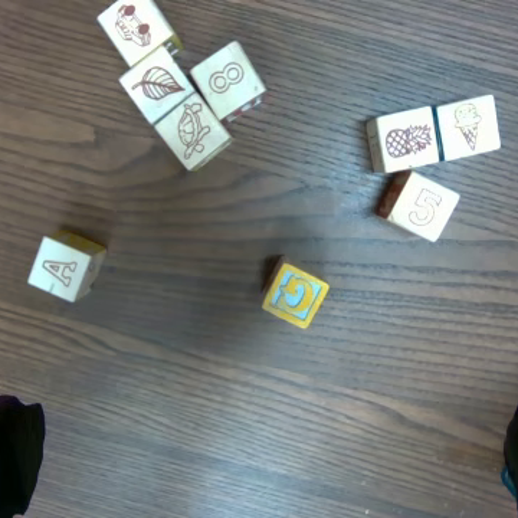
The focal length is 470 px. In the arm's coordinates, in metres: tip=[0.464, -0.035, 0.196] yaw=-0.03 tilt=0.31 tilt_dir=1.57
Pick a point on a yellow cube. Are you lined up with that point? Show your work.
Yellow cube: at (298, 289)
Where the gripper would land: (257, 266)
Offset right in the image ≈ 0.023 m
Offset up in the image ≈ -0.008 m
Image right, in the arm's axes = (cos(yaw), sin(yaw)) = (cos(-0.03), sin(-0.03)) = (1.000, -0.030)
Image up, in the arm's axes = (-sin(yaw), cos(yaw)) = (0.030, 1.000)
Move = offset right × image right + offset up × image up = 0.023 × (1.000, -0.030) + (-0.008) × (0.030, 1.000) = (0.023, -0.009) m
New position = tip + move = (0.464, -0.035) + (0.023, -0.009) = (0.487, -0.044) m
Distance to move = √(0.023² + (-0.009)²) = 0.025 m
Lined up (within 0.02 m)? 0.025 ≥ 0.02, so no
